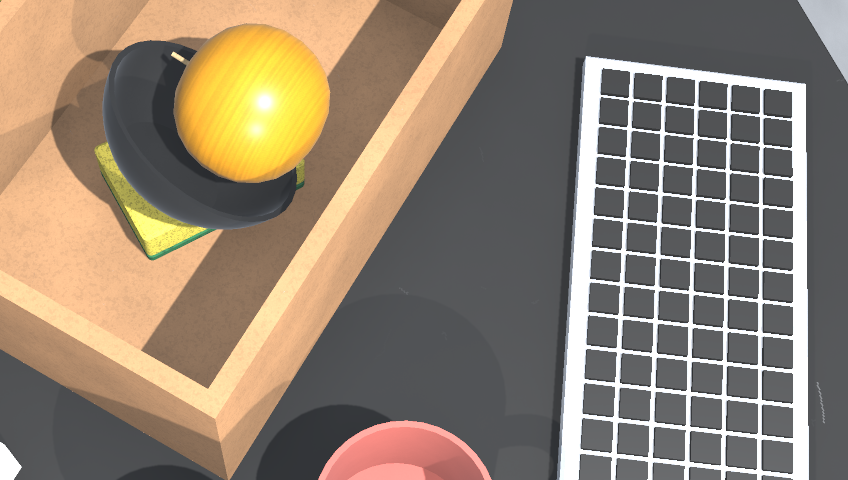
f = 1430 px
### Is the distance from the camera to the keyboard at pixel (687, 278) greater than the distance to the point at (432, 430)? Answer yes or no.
Yes.

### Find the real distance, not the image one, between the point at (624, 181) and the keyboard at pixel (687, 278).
Just about 0.065 m.

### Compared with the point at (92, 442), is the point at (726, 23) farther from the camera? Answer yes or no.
Yes.

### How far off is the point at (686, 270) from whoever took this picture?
The depth is 0.776 m.

